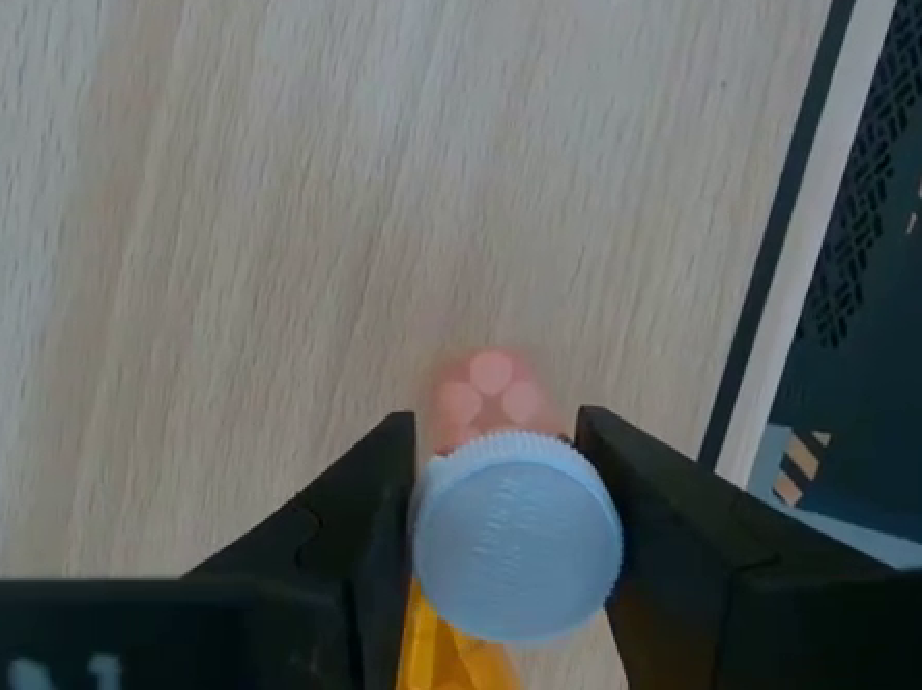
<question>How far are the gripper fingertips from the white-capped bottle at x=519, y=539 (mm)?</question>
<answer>about 31 millimeters</answer>
